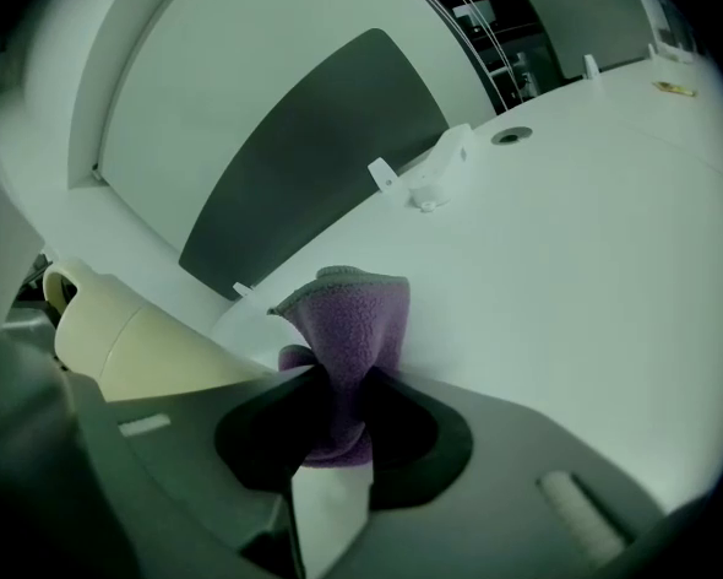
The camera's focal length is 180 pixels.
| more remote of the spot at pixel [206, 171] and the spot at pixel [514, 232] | the spot at pixel [206, 171] |
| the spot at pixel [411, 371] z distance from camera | 12.7 centimeters |
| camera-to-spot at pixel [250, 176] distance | 30.7 centimeters |
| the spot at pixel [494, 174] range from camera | 17.6 centimeters |
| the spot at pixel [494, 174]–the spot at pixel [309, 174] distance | 31.7 centimeters |
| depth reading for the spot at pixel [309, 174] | 32.3 centimeters |
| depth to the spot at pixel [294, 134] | 26.3 centimeters |
